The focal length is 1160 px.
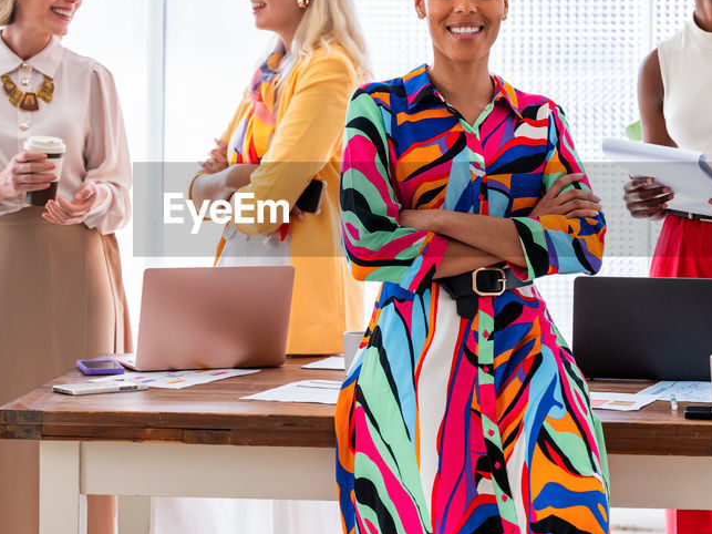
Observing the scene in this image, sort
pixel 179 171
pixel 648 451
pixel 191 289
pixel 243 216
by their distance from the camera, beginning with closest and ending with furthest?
pixel 648 451 → pixel 191 289 → pixel 243 216 → pixel 179 171

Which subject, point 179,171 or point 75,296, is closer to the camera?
point 75,296

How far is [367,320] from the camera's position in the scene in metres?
3.51

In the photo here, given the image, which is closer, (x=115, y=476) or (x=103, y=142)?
(x=115, y=476)

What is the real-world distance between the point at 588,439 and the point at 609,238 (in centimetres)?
280

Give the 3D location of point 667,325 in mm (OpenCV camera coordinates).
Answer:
(577, 107, 2160)

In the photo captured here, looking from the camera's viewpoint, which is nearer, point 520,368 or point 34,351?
point 520,368

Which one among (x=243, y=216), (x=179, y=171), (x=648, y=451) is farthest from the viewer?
(x=179, y=171)

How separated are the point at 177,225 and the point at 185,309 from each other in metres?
2.37

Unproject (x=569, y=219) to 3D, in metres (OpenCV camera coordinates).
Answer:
(0.35, -0.08, 1.90)

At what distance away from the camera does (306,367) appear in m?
2.42

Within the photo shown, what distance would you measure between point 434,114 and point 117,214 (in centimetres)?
128

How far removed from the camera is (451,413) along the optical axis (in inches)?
72.7

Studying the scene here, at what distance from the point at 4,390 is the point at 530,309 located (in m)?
1.61

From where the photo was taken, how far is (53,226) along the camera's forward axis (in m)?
2.96

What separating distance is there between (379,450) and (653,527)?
2.93 m

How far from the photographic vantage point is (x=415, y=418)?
6.07 feet

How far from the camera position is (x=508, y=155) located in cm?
196

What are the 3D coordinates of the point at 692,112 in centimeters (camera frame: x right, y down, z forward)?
(79, -36, 271)

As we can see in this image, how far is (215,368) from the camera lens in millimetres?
2364

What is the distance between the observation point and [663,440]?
1837 mm

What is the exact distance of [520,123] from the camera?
1973 mm

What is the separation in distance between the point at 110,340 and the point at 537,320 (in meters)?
1.49
